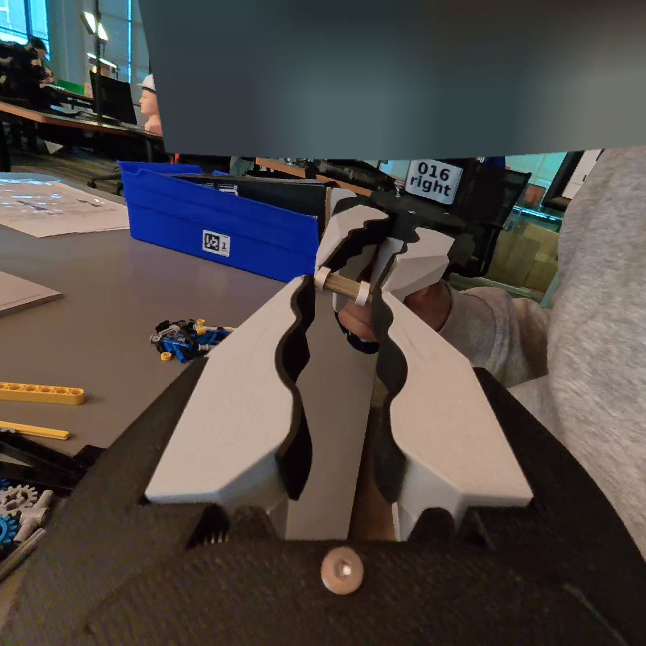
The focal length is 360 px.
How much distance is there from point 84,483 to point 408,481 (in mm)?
60

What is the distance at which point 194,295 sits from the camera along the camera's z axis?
423 mm

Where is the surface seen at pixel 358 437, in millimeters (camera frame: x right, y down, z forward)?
(28, 85, 268)

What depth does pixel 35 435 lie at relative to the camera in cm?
21.4

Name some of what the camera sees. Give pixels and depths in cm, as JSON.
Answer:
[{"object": "grey table", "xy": [115, 296], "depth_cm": 38.3}, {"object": "blue bin", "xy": [221, 222], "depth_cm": 50.5}]

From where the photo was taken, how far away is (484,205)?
2.229m

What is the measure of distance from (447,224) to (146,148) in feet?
8.812

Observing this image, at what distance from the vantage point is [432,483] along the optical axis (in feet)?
0.214

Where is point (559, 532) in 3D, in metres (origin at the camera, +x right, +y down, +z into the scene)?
(0.039, 0.034, 0.055)

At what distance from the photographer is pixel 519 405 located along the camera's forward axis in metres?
0.079

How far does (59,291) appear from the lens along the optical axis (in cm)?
36.8

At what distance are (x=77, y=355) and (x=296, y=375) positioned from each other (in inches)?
9.76

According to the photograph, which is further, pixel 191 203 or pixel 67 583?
pixel 191 203

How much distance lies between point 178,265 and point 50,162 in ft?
16.739

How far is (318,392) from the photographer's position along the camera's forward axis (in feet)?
1.010

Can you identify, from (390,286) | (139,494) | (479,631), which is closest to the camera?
(479,631)

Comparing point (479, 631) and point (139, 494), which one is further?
point (139, 494)

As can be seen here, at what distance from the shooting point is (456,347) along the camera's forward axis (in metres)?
0.306
